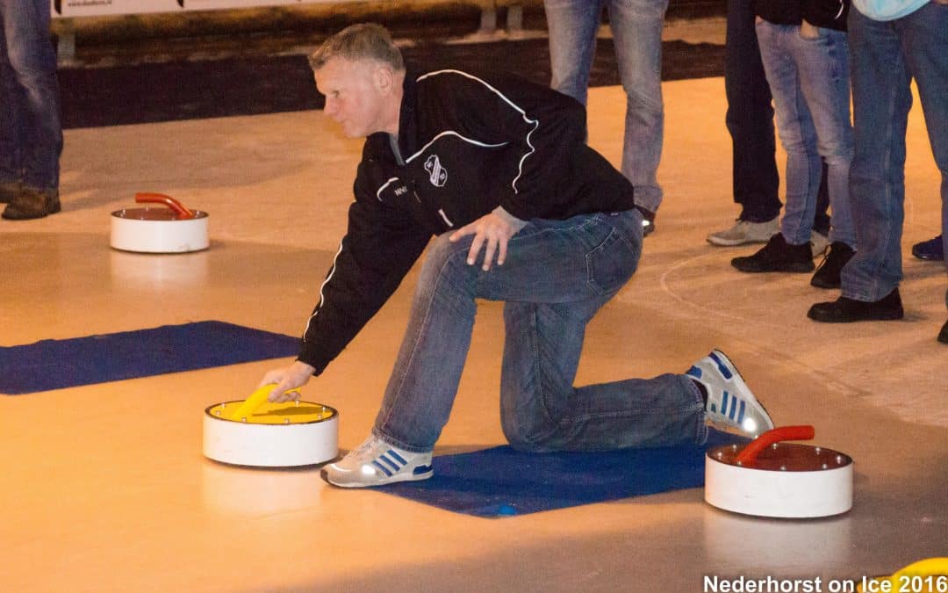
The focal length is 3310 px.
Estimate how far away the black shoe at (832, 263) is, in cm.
1097.2
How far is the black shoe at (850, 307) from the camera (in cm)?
1016.1
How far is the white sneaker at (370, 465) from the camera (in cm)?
714.0
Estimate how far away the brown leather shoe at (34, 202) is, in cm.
1310.3
